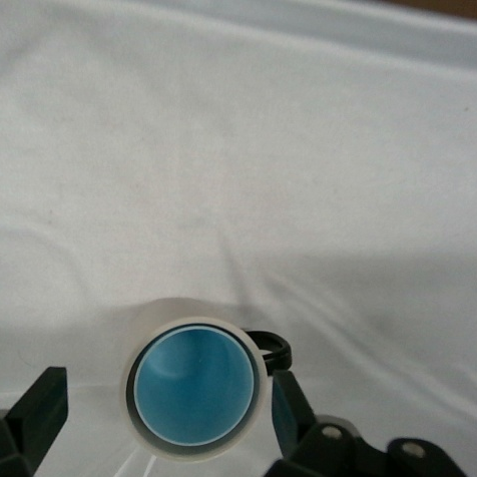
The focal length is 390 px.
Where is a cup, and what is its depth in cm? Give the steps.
Pixel: (194, 378)
Edge pixels: (183, 459), (204, 303)
Apparent size = √((204 − 183)² + (459 − 303)²) = 157 px
Real size ≈ 12.6 cm
Depth = focal length × real size ÷ apparent size = 390 × 12.6 ÷ 157 = 31.3 cm
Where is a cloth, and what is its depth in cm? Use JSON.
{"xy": [293, 164], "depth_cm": 35.3}
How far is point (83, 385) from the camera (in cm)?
32.3
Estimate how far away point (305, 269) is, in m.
0.36
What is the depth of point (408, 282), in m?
0.38
